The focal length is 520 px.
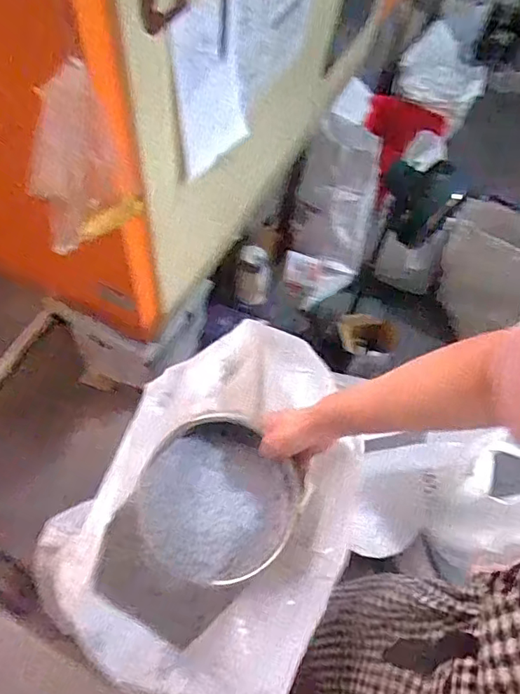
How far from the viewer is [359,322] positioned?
2220 millimetres

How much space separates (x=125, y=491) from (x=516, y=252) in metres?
1.904

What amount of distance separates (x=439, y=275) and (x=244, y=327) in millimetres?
1887

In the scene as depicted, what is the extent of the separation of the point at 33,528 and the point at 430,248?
2002 mm

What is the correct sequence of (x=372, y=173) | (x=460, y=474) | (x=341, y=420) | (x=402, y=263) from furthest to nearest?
(x=402, y=263) → (x=372, y=173) → (x=460, y=474) → (x=341, y=420)

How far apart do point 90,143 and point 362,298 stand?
1928mm

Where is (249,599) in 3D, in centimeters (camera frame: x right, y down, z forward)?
(-1.2, 28.9, 59.8)

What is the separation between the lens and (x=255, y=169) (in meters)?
1.894

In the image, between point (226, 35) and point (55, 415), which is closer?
point (226, 35)

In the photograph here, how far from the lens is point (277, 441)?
1.828ft

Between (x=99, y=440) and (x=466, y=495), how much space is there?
171.6 centimetres

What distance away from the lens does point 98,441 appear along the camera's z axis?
2.264 m

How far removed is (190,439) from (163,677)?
25.3cm

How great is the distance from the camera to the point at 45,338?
203.4 cm

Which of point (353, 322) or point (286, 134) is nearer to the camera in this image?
point (286, 134)

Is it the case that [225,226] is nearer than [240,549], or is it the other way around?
[240,549]

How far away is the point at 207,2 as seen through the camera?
0.848 m

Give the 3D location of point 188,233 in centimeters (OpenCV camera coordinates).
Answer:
(-26.7, -42.6, 196.5)

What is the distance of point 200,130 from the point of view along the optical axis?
38.79 inches

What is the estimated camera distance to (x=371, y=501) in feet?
3.240

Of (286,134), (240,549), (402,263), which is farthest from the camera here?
(402,263)

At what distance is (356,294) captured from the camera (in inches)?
99.10

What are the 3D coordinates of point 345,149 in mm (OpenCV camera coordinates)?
(329, -756, 2002)
